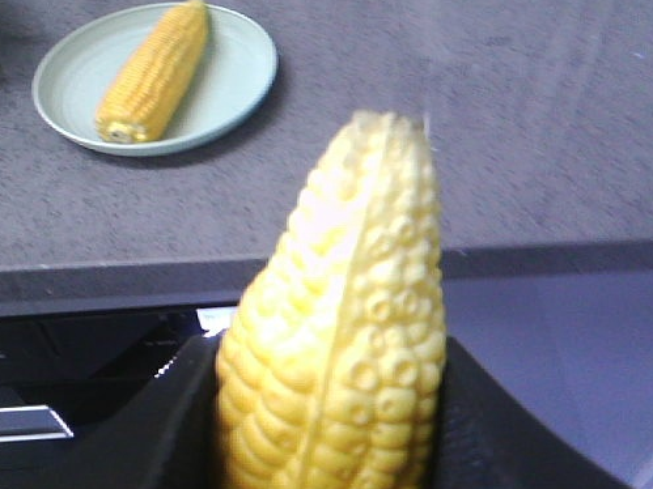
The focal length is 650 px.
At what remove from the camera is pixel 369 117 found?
4.04 inches

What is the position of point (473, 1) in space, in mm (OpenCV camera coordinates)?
(139, -230, 610)

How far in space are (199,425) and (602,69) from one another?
0.53 metres

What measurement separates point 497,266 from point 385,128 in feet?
1.21

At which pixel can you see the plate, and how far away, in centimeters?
[236,75], 56.0 centimeters

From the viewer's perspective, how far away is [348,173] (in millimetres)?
95

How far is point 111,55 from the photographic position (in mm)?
573

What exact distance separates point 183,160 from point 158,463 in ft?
1.45

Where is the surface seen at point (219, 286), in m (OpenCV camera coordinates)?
(-0.077, 0.031, 0.465)

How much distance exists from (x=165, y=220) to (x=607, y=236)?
304 millimetres

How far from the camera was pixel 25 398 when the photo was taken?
1.947ft

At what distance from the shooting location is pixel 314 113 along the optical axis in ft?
1.74

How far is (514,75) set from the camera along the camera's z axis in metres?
0.54

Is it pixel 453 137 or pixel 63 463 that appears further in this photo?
pixel 453 137

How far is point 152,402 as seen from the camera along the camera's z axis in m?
0.09

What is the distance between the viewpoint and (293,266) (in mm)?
97

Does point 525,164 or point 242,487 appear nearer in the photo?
point 242,487
